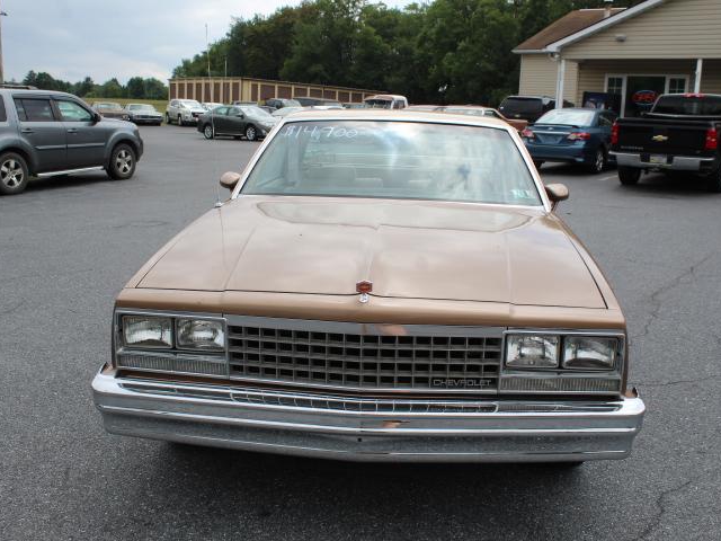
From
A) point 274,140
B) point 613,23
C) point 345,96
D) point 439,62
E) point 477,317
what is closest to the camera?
point 477,317

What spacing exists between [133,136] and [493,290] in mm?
13908

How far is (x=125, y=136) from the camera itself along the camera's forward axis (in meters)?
15.1

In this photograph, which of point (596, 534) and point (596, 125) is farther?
point (596, 125)

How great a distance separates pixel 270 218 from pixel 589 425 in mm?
1802

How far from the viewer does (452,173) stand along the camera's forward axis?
4.20 metres

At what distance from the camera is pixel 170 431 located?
2.76 meters

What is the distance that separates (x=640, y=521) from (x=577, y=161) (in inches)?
603

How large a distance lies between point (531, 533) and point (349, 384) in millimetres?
989

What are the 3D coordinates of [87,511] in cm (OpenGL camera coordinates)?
(-112, -99, -303)

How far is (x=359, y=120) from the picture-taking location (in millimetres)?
4547

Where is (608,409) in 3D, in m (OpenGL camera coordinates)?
(0.92, -0.52, -2.72)

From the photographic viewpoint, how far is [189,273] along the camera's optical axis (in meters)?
2.95

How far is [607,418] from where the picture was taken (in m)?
2.68

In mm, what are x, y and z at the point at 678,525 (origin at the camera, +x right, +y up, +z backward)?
(1306, -1047, -3004)

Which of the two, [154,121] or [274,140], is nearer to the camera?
[274,140]

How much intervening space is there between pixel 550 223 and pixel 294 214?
4.28 ft

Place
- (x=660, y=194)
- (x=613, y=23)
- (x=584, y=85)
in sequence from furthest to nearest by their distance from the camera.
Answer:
(x=584, y=85)
(x=613, y=23)
(x=660, y=194)

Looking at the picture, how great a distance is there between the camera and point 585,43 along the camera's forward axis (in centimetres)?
2193

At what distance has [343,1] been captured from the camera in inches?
2956

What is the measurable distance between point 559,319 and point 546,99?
83.3 feet

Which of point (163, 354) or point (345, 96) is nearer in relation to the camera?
point (163, 354)

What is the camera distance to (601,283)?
2.95 meters
